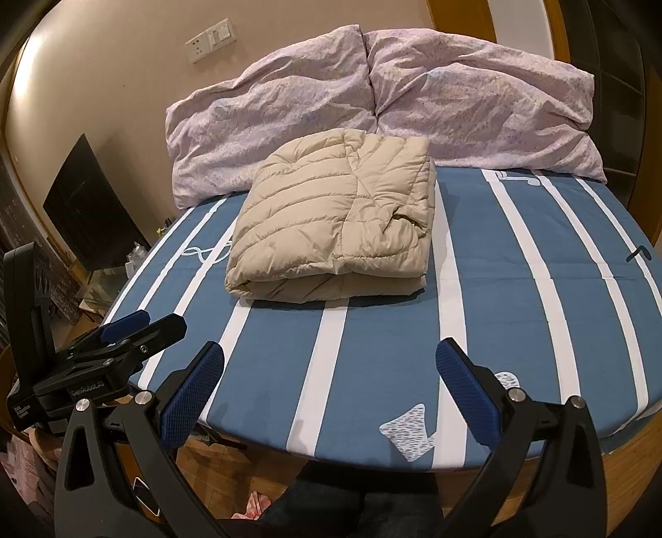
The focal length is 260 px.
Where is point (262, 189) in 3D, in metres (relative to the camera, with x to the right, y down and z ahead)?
(-0.103, -0.121, 0.364)

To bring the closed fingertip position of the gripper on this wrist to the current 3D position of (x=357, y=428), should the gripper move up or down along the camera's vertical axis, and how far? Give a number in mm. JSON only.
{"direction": "down", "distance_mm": 104}

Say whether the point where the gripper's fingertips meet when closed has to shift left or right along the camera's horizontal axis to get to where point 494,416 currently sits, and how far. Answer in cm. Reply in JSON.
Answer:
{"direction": "right", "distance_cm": 5.0}

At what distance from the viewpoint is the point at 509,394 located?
0.06 m

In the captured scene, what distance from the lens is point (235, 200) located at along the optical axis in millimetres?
606

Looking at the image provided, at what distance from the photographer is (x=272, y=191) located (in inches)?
13.70

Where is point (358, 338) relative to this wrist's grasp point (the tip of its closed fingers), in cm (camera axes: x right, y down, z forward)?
(2.9, 3.5, 12.9)

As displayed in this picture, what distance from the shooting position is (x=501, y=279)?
0.25m

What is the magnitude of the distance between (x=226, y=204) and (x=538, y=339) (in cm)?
67.9

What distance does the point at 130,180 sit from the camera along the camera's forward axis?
865mm

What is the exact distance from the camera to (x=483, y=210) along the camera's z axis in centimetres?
34.6

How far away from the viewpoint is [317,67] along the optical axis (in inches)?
17.18

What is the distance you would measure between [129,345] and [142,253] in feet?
3.49

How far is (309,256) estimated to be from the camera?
26.0 cm

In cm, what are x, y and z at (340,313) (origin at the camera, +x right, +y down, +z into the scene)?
(1.2, 5.0, 28.6)

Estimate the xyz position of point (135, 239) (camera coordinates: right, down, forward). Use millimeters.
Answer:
(-870, -133, 893)

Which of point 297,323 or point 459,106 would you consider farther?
point 459,106

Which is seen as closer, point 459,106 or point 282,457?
point 459,106

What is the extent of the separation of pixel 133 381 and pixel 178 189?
583 millimetres

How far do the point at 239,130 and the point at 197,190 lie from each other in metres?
0.21

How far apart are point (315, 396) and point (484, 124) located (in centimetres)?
54.5

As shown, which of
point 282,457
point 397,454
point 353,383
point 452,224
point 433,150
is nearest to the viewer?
point 397,454

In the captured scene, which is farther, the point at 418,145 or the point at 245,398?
the point at 418,145

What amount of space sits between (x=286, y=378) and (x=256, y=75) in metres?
0.64

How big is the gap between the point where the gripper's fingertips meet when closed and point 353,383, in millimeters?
121

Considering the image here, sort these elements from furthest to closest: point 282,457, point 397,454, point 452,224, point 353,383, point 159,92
point 282,457, point 159,92, point 452,224, point 353,383, point 397,454

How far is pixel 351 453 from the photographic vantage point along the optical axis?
0.18 metres
